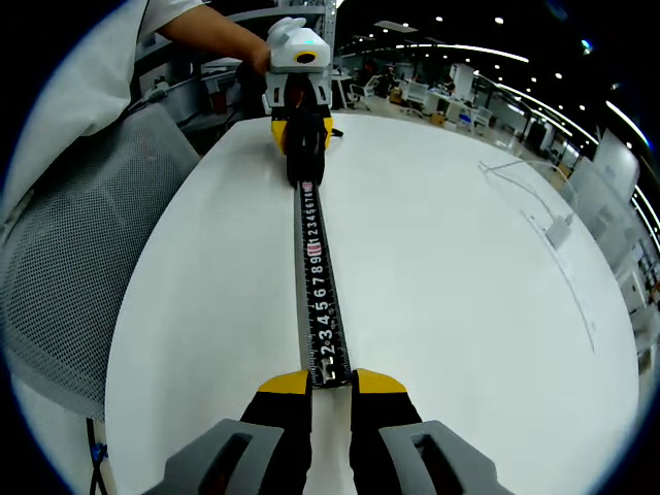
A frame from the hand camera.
Prompt: Let me know the depth of the tape measure. (in centimetres) Roughly is fine.
Response: 14 centimeters.

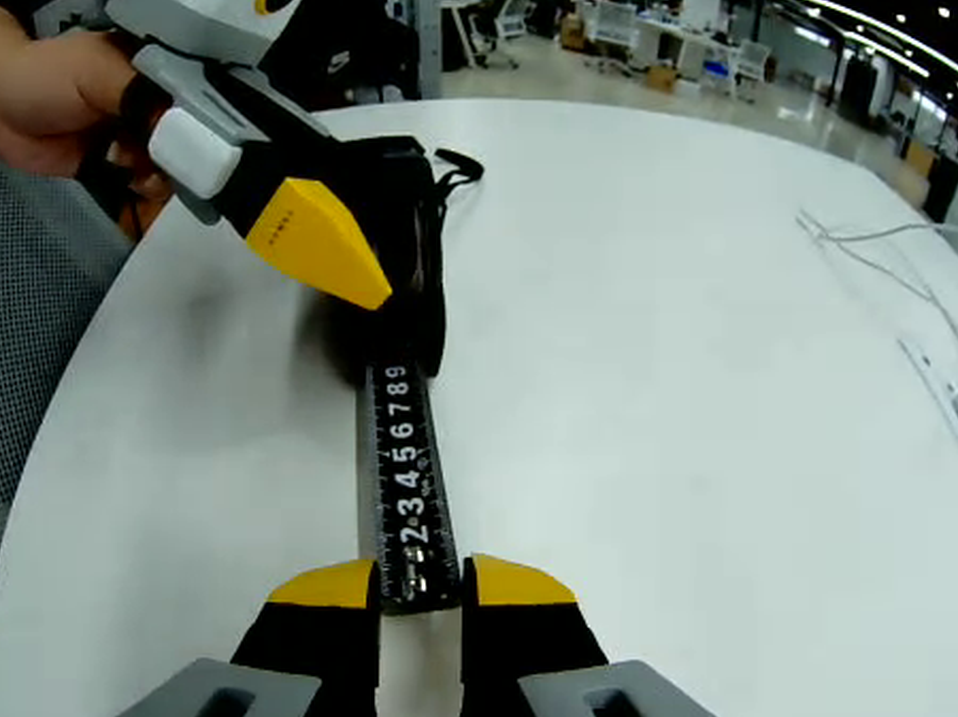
Prompt: Let me know the depth of the tape measure at column 401, row 462. (in centimetres) Roughly is fine.
Response: 14 centimeters.

